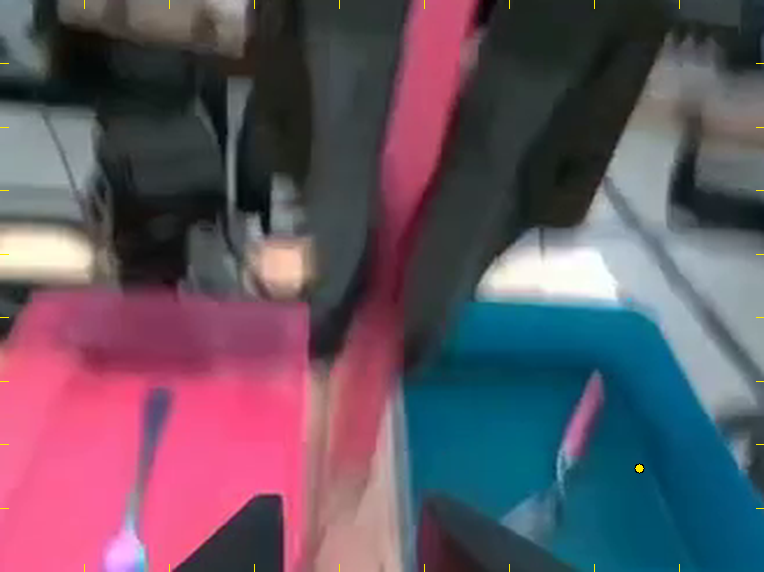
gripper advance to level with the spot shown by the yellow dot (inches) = 13.7
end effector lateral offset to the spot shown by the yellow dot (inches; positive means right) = 8.7
